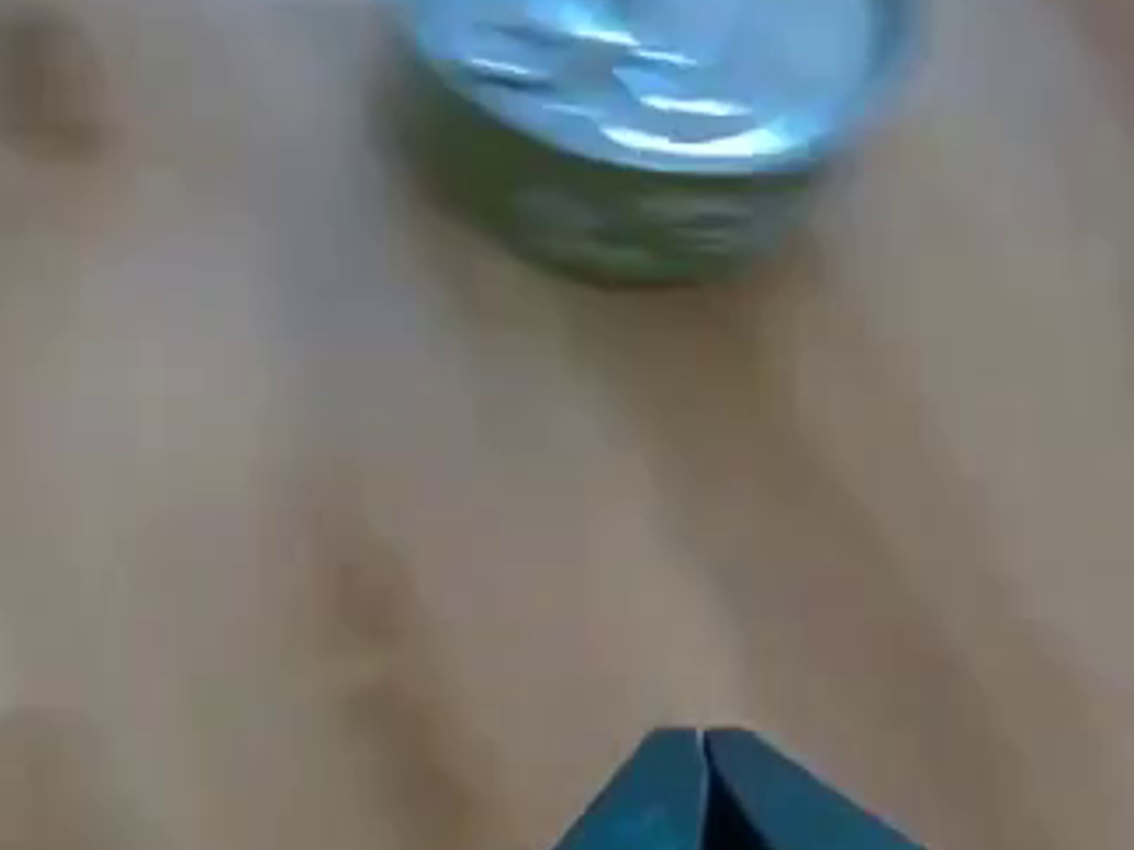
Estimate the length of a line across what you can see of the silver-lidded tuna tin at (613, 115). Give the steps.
True size ≈ 8.2 cm
Edges: (397, 115), (869, 115)
Apparent size = 869 - 397 = 472 px
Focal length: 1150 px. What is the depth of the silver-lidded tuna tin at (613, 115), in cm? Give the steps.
Depth = focal length * true size / apparent size = 1150 * 8.2 / 472 = 20.0 cm
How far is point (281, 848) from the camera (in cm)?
16.0
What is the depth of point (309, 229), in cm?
18.9
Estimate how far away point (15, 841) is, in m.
0.154
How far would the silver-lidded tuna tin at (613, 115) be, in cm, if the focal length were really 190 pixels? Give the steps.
Depth = focal length * true size / apparent size = 190 * 8.2 / 472 = 3.3 cm
